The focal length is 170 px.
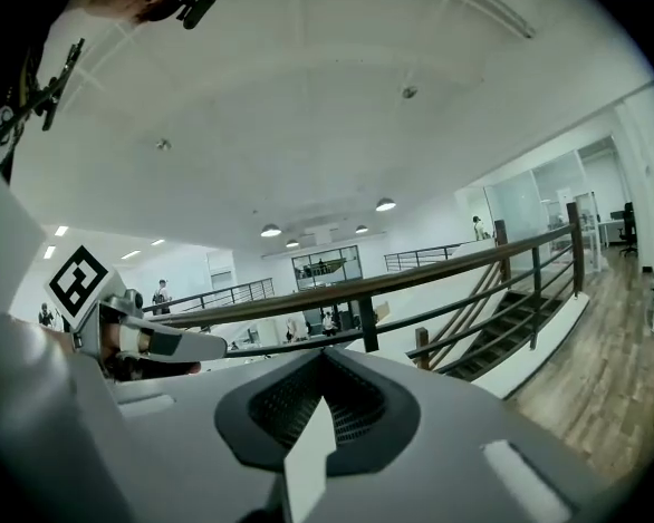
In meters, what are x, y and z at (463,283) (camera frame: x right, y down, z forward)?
(2.196, 0.345, 2.253)

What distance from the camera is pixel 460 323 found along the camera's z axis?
2233 mm

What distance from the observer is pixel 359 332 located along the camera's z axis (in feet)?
2.338

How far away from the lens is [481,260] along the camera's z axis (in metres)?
0.682

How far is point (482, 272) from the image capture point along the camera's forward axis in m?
2.306

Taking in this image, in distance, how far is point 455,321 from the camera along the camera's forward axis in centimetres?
228.1

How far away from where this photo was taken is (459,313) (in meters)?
2.259

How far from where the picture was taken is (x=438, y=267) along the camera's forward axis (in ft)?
2.212

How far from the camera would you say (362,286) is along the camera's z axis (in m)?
0.662

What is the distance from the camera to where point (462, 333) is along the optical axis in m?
0.718
